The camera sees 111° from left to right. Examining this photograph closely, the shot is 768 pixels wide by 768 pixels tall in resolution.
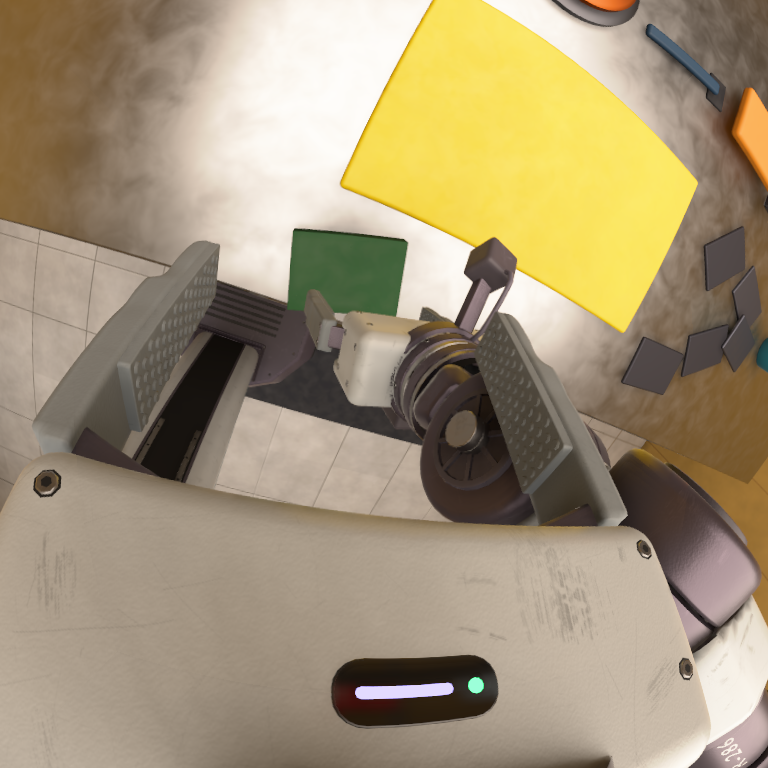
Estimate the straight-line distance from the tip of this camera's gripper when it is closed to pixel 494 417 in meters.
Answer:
0.069

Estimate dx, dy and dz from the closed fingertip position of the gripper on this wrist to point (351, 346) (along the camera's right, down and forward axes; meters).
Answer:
(-0.009, 0.008, 0.091)

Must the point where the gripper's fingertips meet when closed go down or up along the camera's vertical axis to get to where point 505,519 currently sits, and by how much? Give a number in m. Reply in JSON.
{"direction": "down", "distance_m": 0.080}

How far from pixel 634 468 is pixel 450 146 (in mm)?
445

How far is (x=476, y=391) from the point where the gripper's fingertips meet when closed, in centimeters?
6.2

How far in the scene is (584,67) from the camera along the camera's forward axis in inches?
14.91

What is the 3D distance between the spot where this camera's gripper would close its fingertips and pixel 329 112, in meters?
0.386

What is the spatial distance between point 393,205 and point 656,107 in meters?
0.474

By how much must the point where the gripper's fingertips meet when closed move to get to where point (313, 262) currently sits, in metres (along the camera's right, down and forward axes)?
(-0.075, -0.115, 0.312)

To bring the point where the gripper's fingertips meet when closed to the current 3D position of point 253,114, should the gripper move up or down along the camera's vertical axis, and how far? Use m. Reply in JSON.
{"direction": "up", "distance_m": 0.289}

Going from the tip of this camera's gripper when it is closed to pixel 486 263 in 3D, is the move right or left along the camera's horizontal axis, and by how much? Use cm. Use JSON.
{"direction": "right", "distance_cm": 7.0}

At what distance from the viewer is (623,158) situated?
1.443ft

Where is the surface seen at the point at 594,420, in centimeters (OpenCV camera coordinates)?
(112.9, 19.6, 191.0)

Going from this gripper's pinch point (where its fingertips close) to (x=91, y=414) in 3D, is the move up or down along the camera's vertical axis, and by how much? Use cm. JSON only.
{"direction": "down", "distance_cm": 3.7}

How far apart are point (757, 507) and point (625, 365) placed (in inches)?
65.83

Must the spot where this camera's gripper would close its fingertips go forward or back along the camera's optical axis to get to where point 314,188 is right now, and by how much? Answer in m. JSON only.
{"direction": "forward", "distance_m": 0.292}

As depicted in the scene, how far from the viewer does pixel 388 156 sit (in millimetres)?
416

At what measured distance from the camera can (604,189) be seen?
46.3 cm

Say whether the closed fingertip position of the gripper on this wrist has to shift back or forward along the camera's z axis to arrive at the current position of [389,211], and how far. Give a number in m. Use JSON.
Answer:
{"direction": "forward", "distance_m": 0.320}

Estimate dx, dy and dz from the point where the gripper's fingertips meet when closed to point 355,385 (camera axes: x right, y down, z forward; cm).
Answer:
(-0.7, 3.2, 8.7)
